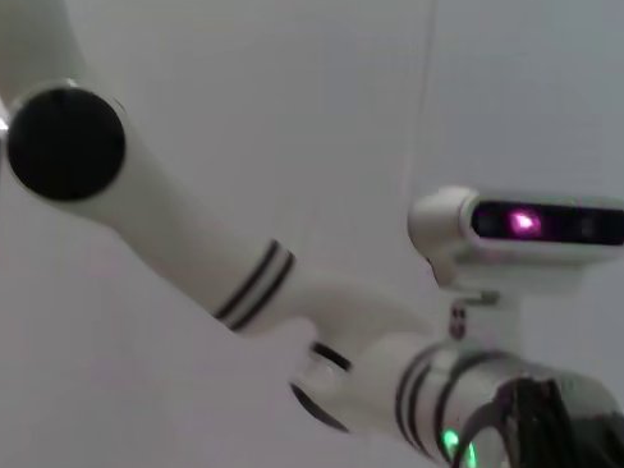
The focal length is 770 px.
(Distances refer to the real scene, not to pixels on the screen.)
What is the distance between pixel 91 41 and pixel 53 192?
1.009 feet

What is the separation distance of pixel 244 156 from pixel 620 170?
1.039 ft

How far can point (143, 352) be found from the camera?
615 mm

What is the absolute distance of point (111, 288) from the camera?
0.611 meters

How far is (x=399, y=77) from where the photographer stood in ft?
2.105

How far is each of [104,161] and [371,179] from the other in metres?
0.327

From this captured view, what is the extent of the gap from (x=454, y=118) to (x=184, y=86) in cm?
22.2

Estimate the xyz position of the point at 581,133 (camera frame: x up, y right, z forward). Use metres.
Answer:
(0.083, 0.224, 0.663)

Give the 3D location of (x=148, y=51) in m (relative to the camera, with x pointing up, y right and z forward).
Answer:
(0.145, -0.130, 0.618)

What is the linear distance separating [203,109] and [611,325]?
391mm

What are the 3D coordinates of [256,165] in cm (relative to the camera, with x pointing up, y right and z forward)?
(5.5, -4.5, 62.7)

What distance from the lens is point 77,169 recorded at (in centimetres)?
34.1

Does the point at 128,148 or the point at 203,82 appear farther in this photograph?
the point at 203,82

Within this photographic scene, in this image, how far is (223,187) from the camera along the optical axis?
62.4 centimetres

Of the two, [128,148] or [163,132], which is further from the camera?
[163,132]

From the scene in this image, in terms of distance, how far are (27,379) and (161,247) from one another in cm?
29.4

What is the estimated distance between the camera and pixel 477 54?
650 mm

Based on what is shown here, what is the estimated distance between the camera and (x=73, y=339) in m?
0.608

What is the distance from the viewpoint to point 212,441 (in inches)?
24.54

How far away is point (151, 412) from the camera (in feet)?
2.022
